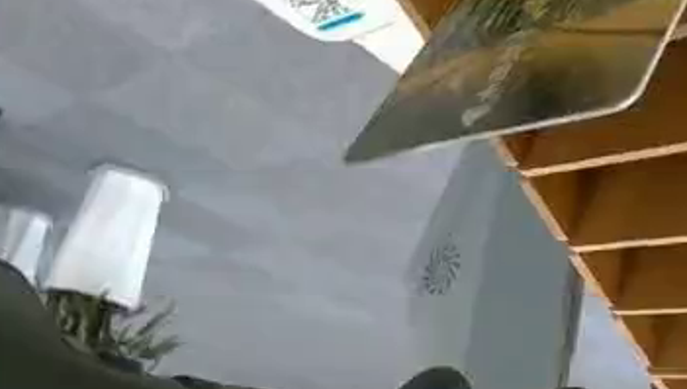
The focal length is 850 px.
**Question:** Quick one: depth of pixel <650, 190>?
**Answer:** In camera coordinates, pixel <650, 190> has a depth of 18.7 centimetres.

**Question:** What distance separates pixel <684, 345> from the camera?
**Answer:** The camera is separated from pixel <684, 345> by 21.3 centimetres.

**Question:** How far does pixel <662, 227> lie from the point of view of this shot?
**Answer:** The image puts pixel <662, 227> at a depth of 17.8 centimetres.

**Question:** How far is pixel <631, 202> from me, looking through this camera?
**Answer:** Pixel <631, 202> is at a depth of 19.0 centimetres.

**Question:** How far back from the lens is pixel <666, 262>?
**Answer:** The image puts pixel <666, 262> at a depth of 20.2 centimetres.

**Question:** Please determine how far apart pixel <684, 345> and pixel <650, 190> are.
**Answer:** The distance of pixel <684, 345> from pixel <650, 190> is about 5.3 centimetres.

